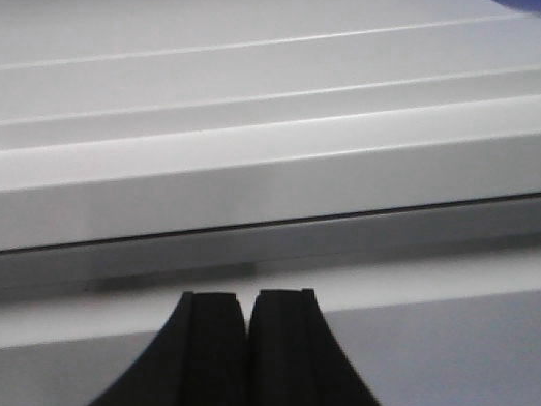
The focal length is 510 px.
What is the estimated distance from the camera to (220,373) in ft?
0.276

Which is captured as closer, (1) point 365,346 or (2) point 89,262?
(2) point 89,262

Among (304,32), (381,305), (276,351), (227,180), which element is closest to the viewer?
(276,351)

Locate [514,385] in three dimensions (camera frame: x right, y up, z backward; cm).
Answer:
(10.8, -8.1, -23.5)

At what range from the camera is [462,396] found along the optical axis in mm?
236

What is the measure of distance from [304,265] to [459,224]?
2.28 inches

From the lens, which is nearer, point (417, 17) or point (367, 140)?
point (367, 140)

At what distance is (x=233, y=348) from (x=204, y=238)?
0.289ft

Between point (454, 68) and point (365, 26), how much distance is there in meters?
0.056

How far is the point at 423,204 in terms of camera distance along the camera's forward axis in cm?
17.8

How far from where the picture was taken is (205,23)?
25.4 centimetres

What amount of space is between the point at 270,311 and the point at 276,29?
0.172 m

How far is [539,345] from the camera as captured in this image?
22.1cm

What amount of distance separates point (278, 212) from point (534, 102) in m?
0.093

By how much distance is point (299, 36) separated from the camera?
23.1cm

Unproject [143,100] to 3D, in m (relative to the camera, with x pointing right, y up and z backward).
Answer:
(-0.047, 0.038, -0.188)

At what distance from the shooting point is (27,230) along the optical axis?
16.5 centimetres

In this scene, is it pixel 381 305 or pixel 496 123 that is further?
pixel 381 305

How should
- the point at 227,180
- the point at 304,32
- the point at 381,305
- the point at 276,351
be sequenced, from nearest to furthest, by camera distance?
1. the point at 276,351
2. the point at 227,180
3. the point at 381,305
4. the point at 304,32

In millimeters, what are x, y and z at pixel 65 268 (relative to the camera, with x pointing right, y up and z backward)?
(-72, -23, -179)

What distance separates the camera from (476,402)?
0.787 ft

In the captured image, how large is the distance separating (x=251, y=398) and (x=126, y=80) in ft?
0.515

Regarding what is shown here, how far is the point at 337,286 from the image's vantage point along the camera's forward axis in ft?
0.652
